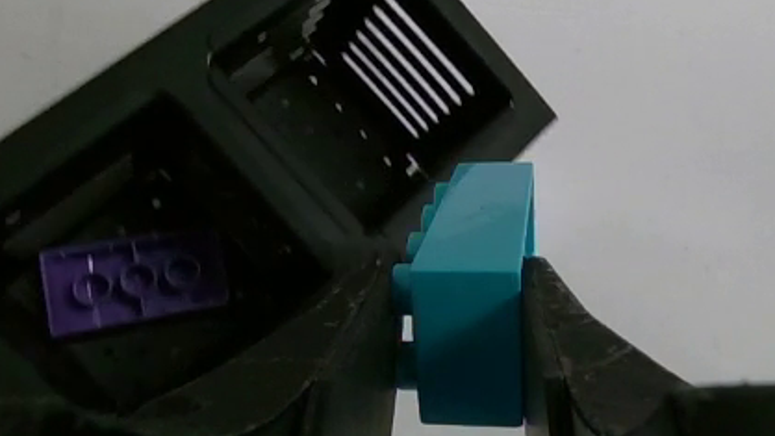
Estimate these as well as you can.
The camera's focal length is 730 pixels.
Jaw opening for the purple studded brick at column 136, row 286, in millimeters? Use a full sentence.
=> The estimated width of the purple studded brick at column 136, row 286 is 32 millimeters.
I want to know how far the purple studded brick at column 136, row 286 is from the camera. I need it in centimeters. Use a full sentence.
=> The purple studded brick at column 136, row 286 has a depth from the camera of 28.0 centimeters.
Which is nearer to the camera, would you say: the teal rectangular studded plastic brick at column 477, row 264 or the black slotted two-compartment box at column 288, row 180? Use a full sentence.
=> Out of the teal rectangular studded plastic brick at column 477, row 264 and the black slotted two-compartment box at column 288, row 180, closest to the camera is the teal rectangular studded plastic brick.
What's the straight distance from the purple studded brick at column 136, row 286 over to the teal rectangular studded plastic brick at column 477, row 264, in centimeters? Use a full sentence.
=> Measured in 3D, the distance from the purple studded brick at column 136, row 286 to the teal rectangular studded plastic brick at column 477, row 264 is 20.5 centimeters.
